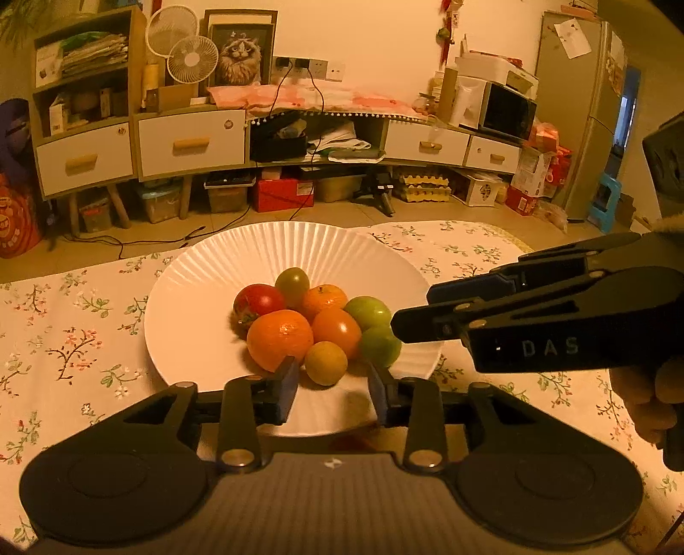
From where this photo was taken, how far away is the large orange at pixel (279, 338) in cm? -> 18.7
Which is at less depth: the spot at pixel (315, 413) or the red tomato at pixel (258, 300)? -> spot at pixel (315, 413)
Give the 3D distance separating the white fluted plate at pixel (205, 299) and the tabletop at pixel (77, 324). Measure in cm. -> 13.0
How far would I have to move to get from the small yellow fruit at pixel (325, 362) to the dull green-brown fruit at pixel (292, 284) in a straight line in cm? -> 8.7
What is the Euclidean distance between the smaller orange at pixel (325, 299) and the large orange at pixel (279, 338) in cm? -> 5.7
